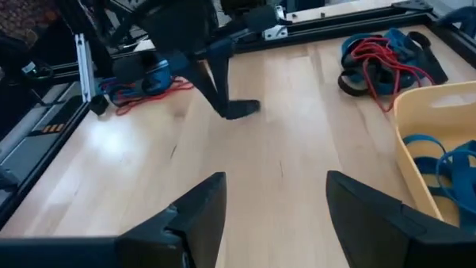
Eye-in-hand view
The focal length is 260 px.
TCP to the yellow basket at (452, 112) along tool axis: 7.3 in
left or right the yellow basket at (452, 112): right
